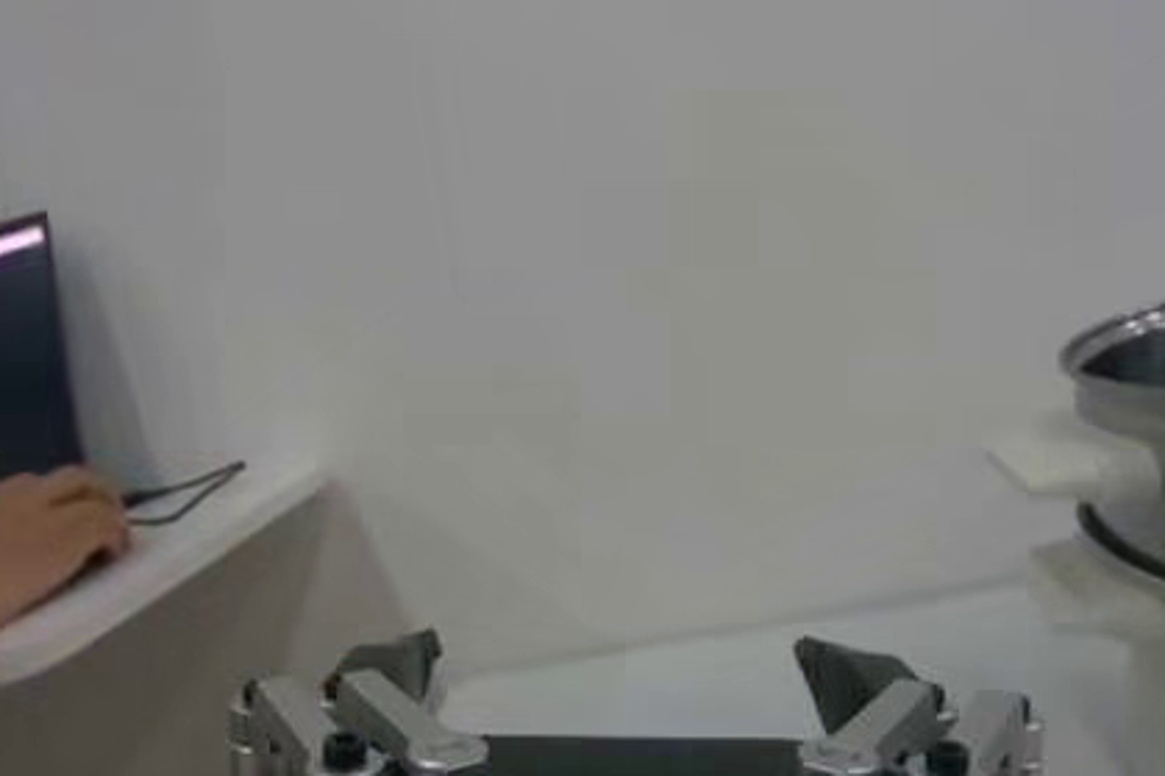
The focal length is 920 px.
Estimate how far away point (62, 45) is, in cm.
72.1
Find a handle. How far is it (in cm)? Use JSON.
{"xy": [1066, 460], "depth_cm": 35.8}
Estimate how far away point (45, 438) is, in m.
0.73
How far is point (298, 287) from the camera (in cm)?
72.9
